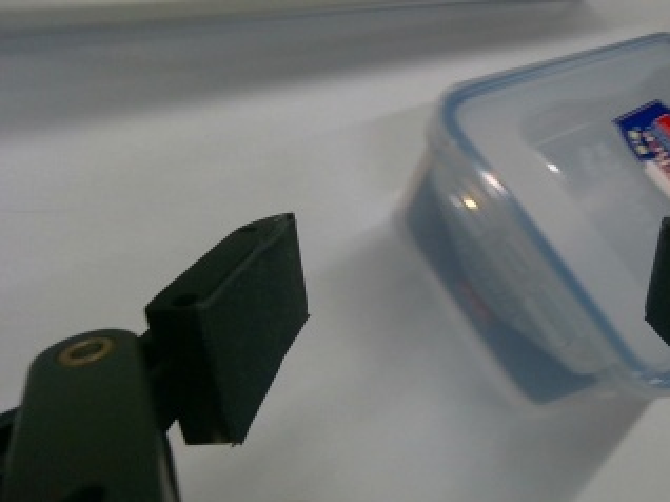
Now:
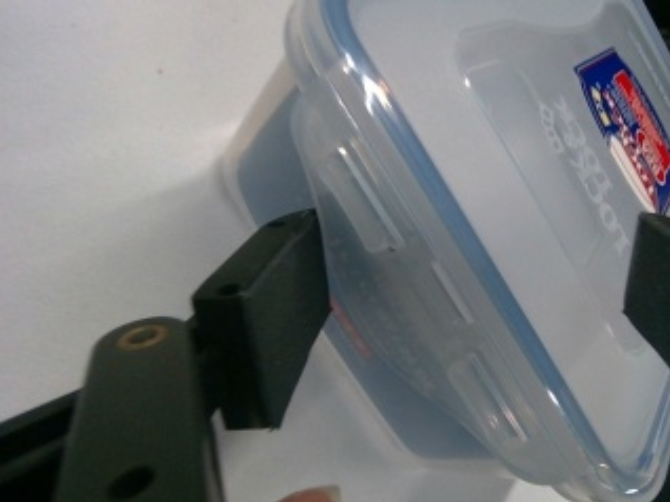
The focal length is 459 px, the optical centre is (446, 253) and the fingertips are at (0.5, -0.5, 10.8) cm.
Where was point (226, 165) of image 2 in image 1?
[397, 215]
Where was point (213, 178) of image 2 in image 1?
[391, 224]
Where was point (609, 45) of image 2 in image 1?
[653, 98]
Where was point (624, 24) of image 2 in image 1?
out of view
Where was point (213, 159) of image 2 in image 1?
[390, 211]
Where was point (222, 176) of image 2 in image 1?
[395, 222]
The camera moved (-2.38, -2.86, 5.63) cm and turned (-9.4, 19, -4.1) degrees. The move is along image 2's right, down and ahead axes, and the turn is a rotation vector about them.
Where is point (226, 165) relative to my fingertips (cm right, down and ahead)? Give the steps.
Same point in image 1: (397, 215)
Lens distortion: small
Corrected for the turn = (397, 215) rotated by (9.4, -19, 4.1) degrees = (233, 119)
Disparity in y = 119 - 165 = -46 px
Pixels from centre = 119 - 253 = -134 px
Depth = (focal length · move down - pixels from centre · move ahead) / disparity = (459 · (-2.86) - (-134) · 5.63) / (-46) = (-1312.74 - (-754.42)) / (-46) = -558.32 / (-46) = 12.1 cm
Right of the camera = (x - centre x) · depth / focal length = (226 - 446) · 12.1 / 459 = -5.8 cm
Down from the camera = (y - centre y) · depth / focal length = (165 - 253) · 12.1 / 459 = -2.3 cm
Offset = (right, down, depth) - fingertips = (-5.8, -2.3, 12.1) - (0.5, -0.5, 10.8) = (-6.3, -1.8, 1.3) cm
Between the fingers? no
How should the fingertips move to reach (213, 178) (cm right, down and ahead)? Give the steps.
Same point in image 1: (391, 224)
Lens distortion: small
Corrected for the turn = (391, 224) rotated by (9.4, -19, 4.1) degrees = (225, 129)
Disparity in y = 129 - 178 = -49 px
Pixels from centre = 129 - 253 = -124 px
Depth = (focal length · move down - pixels from centre · move ahead) / disparity = (459 · (-2.86) - (-124) · 5.63) / (-49) = (-1312.74 - (-698.12)) / (-49) = -614.62 / (-49) = 12.5 cm
Right of the camera = (x - centre x) · depth / focal length = (213 - 446) · 12.5 / 459 = -6.3 cm
Down from the camera = (y - centre y) · depth / focal length = (178 - 253) · 12.5 / 459 = -2.0 cm
Offset = (right, down, depth) - fingertips = (-6.3, -2.0, 12.5) - (0.5, -0.5, 10.8) = (-6.8, -1.5, 1.7) cm
Between the fingers? no
